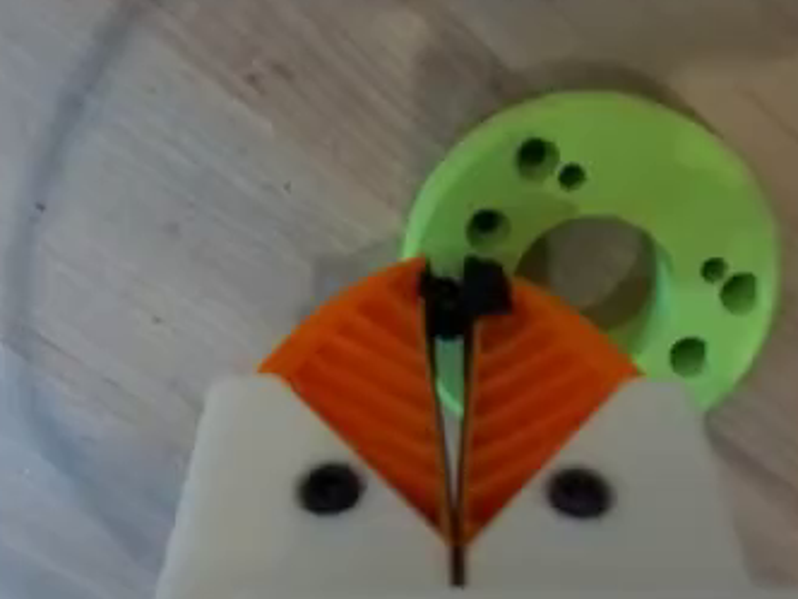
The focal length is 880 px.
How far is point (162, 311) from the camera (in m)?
0.226
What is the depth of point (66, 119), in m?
0.211
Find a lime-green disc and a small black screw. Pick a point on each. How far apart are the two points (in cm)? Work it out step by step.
Lime-green disc: pixel (578, 155), depth: about 20.0 cm
Small black screw: pixel (332, 487), depth: about 13.2 cm
Gap across the image: about 7.6 cm
Depth gap = 20.0 - 13.2 = 6.8 cm
Straight-line distance = sqrt(gap across the image^2 + depth gap^2) = sqrt(7.6^2 + 6.8^2) = 10.2 cm
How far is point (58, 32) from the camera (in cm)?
20.6
